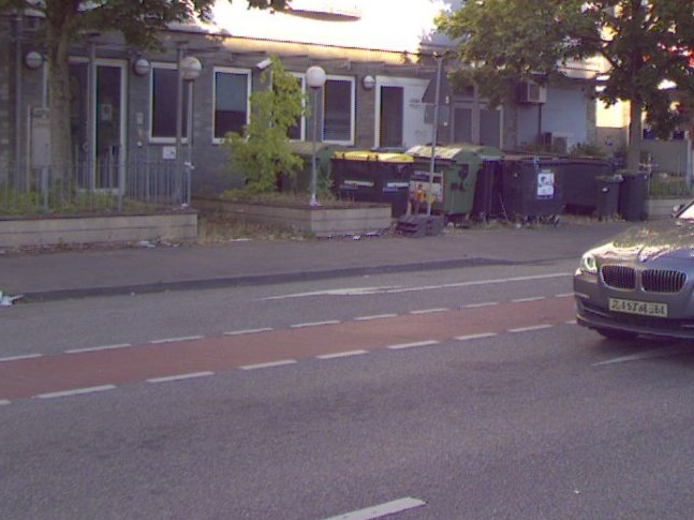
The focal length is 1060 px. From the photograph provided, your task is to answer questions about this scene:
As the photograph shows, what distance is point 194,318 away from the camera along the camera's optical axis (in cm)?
1000

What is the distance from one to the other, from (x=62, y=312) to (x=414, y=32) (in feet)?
58.1

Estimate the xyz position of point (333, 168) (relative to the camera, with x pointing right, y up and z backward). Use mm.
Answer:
(-224, 1481, -17869)

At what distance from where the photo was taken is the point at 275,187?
2026cm

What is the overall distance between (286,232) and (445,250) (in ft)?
9.45

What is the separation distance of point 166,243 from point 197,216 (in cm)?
85

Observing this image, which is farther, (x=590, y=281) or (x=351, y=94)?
(x=351, y=94)

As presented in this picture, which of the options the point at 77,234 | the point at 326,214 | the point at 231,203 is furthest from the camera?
the point at 231,203

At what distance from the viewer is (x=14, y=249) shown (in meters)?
14.5

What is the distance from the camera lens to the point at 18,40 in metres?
20.2

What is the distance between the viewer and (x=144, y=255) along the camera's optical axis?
47.7ft

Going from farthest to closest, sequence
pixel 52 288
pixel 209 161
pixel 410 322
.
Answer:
1. pixel 209 161
2. pixel 52 288
3. pixel 410 322

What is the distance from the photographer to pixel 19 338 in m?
9.06

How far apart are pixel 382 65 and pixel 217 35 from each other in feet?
15.7

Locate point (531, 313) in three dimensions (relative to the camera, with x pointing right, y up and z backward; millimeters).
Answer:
(1763, -481, -10114)

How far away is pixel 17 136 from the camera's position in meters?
20.3

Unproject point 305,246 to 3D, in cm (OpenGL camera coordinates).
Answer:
(-61, 21, -1614)

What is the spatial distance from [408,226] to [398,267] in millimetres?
3543

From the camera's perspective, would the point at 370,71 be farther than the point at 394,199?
Yes

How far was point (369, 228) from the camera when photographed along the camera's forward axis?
1822 centimetres

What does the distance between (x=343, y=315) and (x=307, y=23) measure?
51.1 ft

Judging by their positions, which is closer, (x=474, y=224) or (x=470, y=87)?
(x=474, y=224)

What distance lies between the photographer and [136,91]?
71.8 feet
